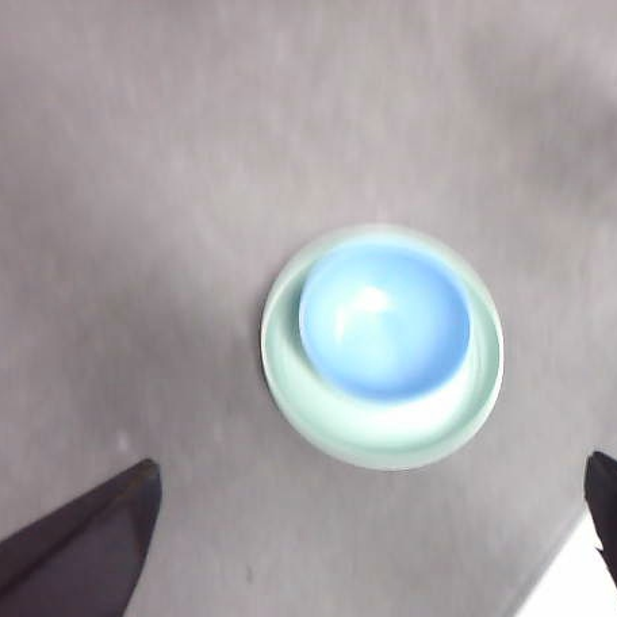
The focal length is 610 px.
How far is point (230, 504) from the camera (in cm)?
45.9
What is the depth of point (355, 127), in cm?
62.0
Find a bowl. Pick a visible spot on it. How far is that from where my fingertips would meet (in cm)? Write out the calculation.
Where the fingertips would meet: at (380, 473), depth ~ 12.3 cm
Bowl: at (382, 318), depth ~ 53.6 cm
Ahead = object depth - fingertip depth = 53.6 - 12.3 = 41.3 cm
Right of the fingertips ~ 0.5 cm
Down from the fingertips ~ -3.6 cm
Straight-line distance = sqrt(ahead**2 + right**2 + down**2) = sqrt(41.3**2 + 0.5**2 + (-3.6)**2) = 41.5 cm
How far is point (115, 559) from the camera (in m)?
0.105
